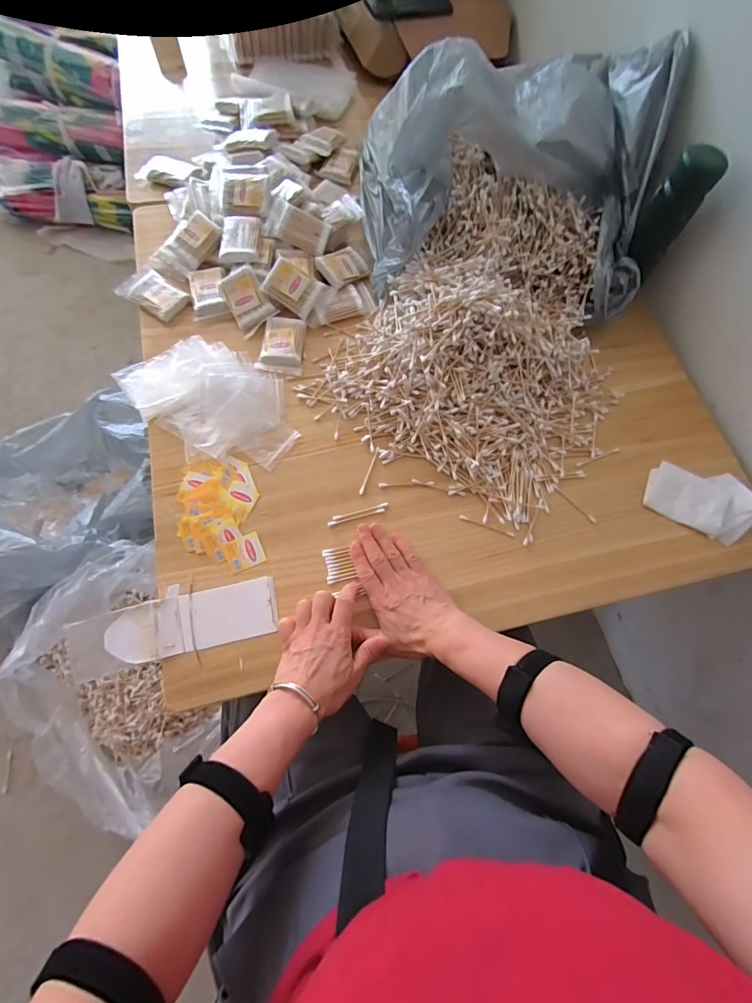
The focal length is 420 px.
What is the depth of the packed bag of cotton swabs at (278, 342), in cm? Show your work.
Endpoints: (285, 317), (278, 374)
Physical size ≈ 7.7 cm
Size in pixels = √((285 − 278)² + (374 − 317)²) = 57 px
Distance from the camera = focal length × physical size / size in pixels = 420 × 7.7 / 57 = 56.7 cm
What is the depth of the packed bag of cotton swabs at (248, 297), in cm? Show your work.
Endpoints: (230, 272), (261, 325)
Physical size ≈ 8.4 cm
Size in pixels = √((261 − 230)² + (325 − 272)²) = 61 px
Distance from the camera = focal length × physical size / size in pixels = 420 × 8.4 / 61 = 57.8 cm
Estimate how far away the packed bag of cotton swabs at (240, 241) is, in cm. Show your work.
Endpoints: (237, 215), (237, 265)
Physical size ≈ 6.9 cm
Size in pixels = 265 − 215 = 50 px
Distance from the camera = focal length × physical size / size in pixels = 420 × 6.9 / 50 = 58.0 cm
